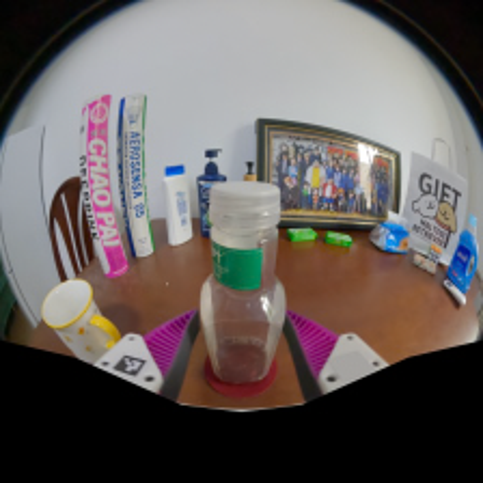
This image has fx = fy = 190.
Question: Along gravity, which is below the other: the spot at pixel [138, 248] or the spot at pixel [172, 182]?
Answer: the spot at pixel [138, 248]

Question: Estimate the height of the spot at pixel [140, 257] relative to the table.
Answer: 0 millimeters

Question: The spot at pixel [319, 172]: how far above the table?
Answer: 184 millimeters

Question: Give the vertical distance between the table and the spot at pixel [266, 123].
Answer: 326 millimeters

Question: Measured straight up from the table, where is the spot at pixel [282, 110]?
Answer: 390 millimeters

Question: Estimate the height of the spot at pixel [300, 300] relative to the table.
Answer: 0 millimeters

